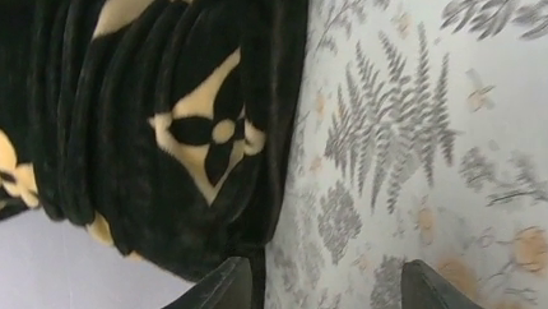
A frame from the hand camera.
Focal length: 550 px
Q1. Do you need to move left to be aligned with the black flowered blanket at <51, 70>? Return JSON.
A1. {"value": true}

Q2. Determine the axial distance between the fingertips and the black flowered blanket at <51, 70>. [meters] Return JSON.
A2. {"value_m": 0.317}

